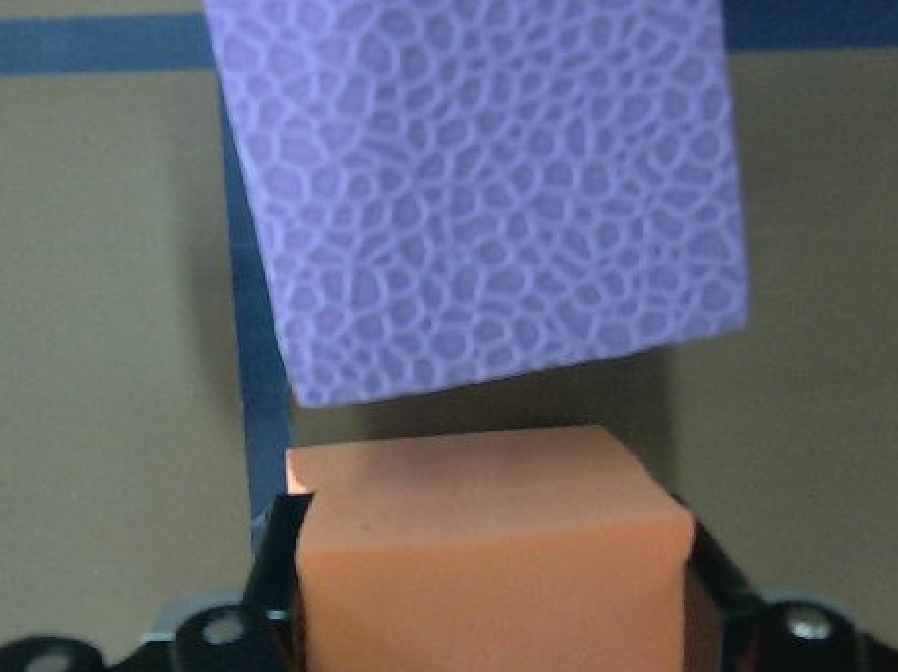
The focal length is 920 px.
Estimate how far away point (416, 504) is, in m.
0.141
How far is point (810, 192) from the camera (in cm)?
17.7
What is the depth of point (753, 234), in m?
0.179
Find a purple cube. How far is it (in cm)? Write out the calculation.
Pixel: (479, 124)
Edge pixels: (242, 170), (725, 78)
Span in the image = sqrt((725 - 242)**2 + (170 - 78)**2) = 492 px
True span ~ 5.8 cm
Depth = focal length * true span / span in the image = 920 * 5.8 / 492 = 10.8 cm
